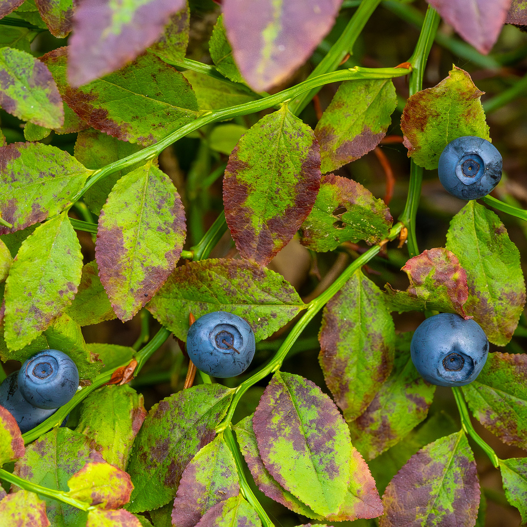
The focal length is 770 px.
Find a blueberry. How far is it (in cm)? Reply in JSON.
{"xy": [449, 350], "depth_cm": 8.8}
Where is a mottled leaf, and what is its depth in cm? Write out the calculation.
Pixel: (139, 238)
Opposite edges: (122, 319), (152, 164)
Span in the image = √((152 - 122)² + (319 - 164)²) = 158 px
Real span ≈ 1.7 cm
Depth = focal length × real span / span in the image = 770 × 1.7 / 158 = 8.3 cm
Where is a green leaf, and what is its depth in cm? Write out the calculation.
Pixel: (225, 295)
Opposite edges: (156, 295), (300, 298)
Span in the image = √((300 - 156)² + (298 - 295)²) = 144 px
Real span ≈ 1.7 cm
Depth = focal length × real span / span in the image = 770 × 1.7 / 144 = 9.1 cm
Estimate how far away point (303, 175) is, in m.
0.085
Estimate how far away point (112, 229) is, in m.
0.083
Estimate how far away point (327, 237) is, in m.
0.094
